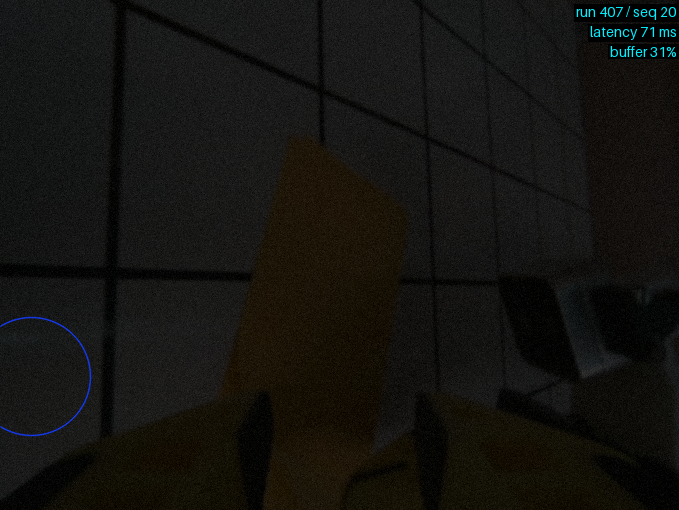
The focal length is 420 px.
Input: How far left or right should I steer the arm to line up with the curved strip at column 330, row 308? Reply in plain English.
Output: Looks like 6 millimetres left.
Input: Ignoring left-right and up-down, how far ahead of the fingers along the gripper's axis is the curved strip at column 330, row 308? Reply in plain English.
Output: Estimated 112 millimetres.
